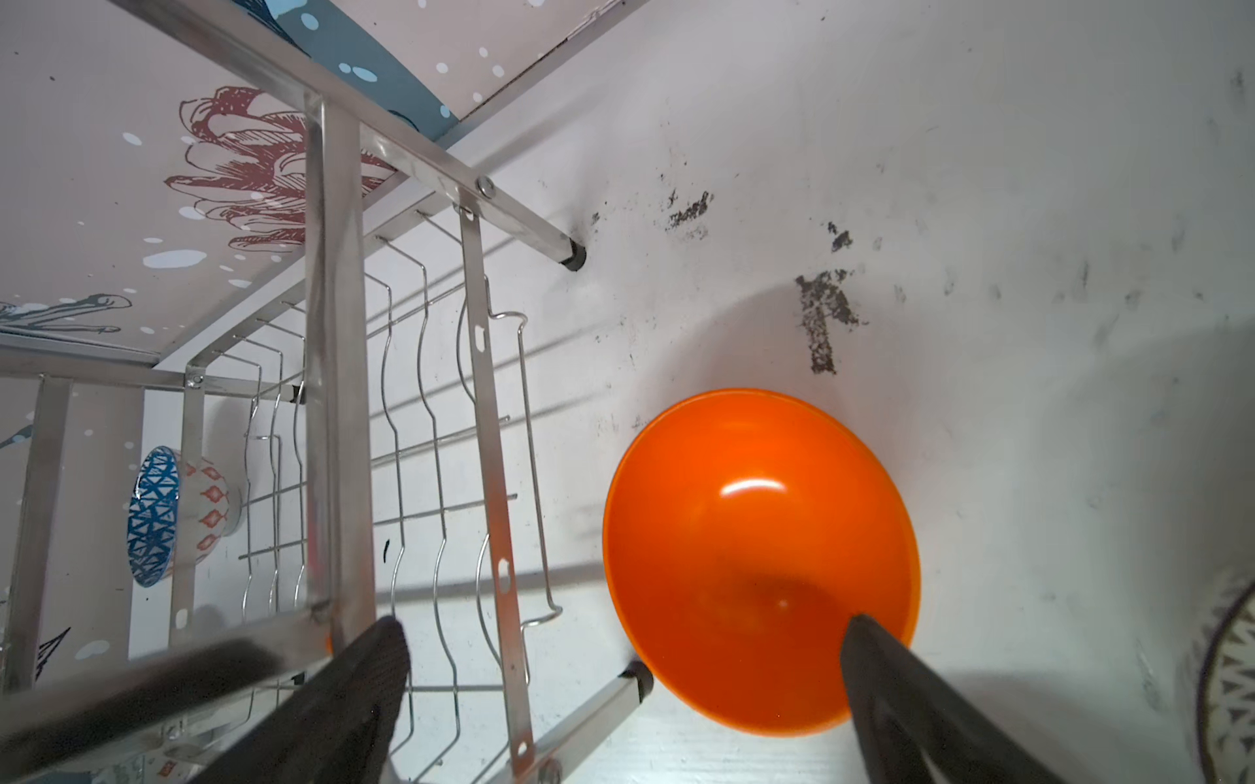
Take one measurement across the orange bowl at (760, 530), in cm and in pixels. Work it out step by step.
True size ≈ 11.2 cm
Edge pixels: (657, 677), (859, 439)
Size in pixels = √((859 − 657)² + (677 − 439)²) = 312 px
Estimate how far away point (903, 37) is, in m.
0.21
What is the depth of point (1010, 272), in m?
0.18
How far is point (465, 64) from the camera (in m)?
0.34
